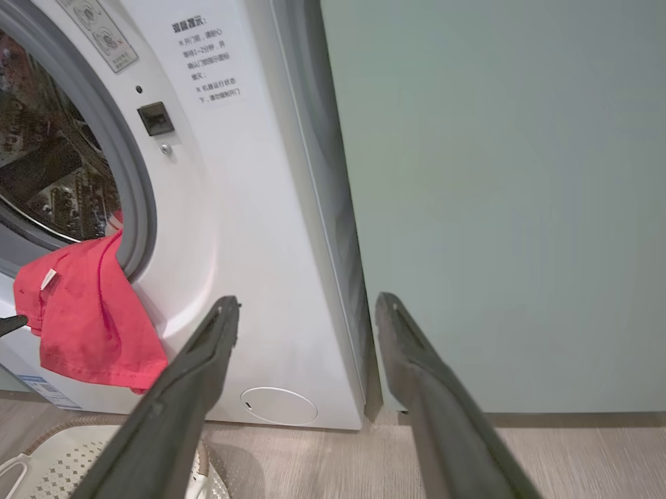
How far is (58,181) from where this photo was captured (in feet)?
1.799

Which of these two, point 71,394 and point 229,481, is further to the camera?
point 71,394

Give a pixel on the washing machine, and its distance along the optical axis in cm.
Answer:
(222, 208), 26.9 cm

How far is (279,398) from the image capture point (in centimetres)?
45.4

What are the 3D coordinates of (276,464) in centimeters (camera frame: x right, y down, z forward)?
(-8.4, 32.1, 49.3)

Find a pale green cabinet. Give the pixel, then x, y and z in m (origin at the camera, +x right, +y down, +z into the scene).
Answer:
[519, 208], at (0.135, -0.030, 0.256)

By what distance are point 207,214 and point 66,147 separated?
0.496 m

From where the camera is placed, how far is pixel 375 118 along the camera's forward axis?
8.81 inches

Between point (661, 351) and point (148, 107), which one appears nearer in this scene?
point (148, 107)

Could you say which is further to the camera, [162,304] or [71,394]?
[71,394]

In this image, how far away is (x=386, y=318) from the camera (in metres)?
0.096

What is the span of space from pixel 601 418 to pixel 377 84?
55.6cm

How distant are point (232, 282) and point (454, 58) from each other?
252mm

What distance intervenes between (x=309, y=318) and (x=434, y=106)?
222 millimetres

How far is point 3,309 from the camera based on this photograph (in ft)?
1.361

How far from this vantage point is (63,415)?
638 millimetres

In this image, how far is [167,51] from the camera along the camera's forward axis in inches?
7.87

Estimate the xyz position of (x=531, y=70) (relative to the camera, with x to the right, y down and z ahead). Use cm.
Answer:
(11.5, -10.4, 20.1)

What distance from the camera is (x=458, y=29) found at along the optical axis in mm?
191
